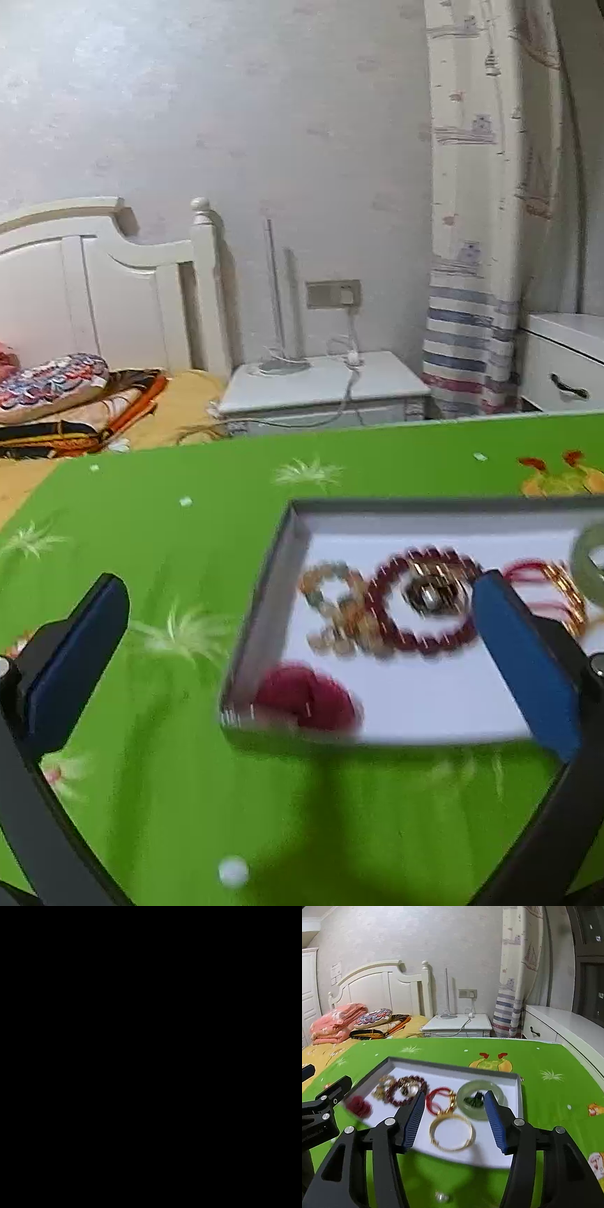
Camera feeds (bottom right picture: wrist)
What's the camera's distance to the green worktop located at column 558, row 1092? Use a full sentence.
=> Measured from the camera, the green worktop located at column 558, row 1092 is 22.6 centimeters away.
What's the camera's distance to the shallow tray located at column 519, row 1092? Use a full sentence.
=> Measured from the camera, the shallow tray located at column 519, row 1092 is 20.9 centimeters away.
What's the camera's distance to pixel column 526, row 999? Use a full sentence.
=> Measured from the camera, pixel column 526, row 999 is 75.2 centimeters away.
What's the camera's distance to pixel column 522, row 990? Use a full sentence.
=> Measured from the camera, pixel column 522, row 990 is 70.2 centimeters away.
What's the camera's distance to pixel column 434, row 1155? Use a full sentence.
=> Measured from the camera, pixel column 434, row 1155 is 12.9 centimeters away.
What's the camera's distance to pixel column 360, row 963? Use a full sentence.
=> Measured from the camera, pixel column 360, row 963 is 115.5 centimeters away.
